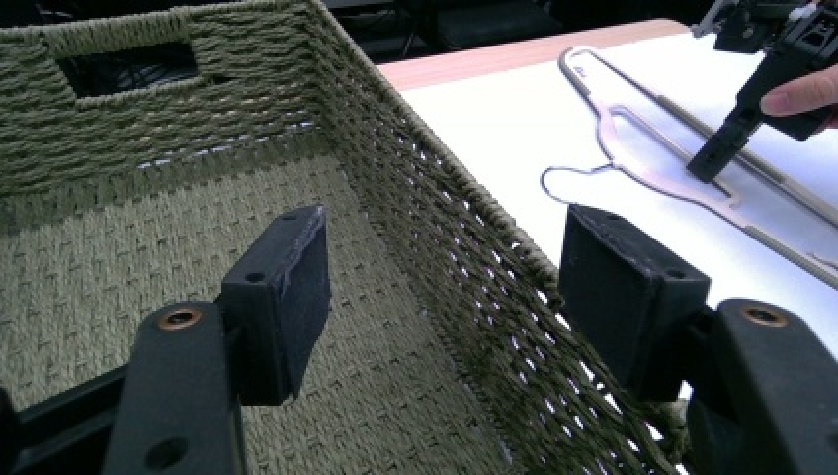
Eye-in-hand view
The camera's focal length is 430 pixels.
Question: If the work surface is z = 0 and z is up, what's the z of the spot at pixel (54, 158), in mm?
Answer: 33 millimetres.

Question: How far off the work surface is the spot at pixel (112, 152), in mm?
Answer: 29 millimetres.

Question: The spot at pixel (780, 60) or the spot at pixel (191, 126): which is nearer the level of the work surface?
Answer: The spot at pixel (191, 126).

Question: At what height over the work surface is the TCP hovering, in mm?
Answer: 148 millimetres.

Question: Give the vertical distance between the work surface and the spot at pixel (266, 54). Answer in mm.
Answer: 84 millimetres.

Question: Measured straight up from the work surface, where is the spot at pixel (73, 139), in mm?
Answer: 45 millimetres.

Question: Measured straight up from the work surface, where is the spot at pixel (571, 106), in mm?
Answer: 0 millimetres.

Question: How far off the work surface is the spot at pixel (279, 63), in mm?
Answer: 75 millimetres.

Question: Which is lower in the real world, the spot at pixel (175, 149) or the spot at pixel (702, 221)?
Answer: The spot at pixel (702, 221).

